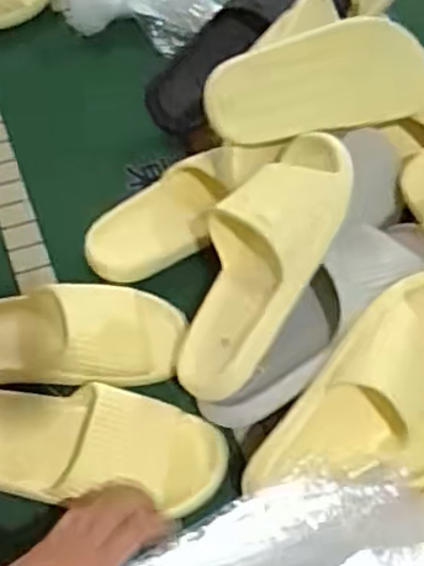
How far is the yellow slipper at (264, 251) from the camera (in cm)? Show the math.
Edges: (326, 132), (181, 386)
Real size across the view ≈ 26.3 cm
Size in the image = √((326 − 181)² + (386 − 132)²) = 292 px
Focal length ≈ 750 px
Distance = focal length × real size ÷ size in the image = 750 × 26.3 ÷ 292 = 67.6 cm
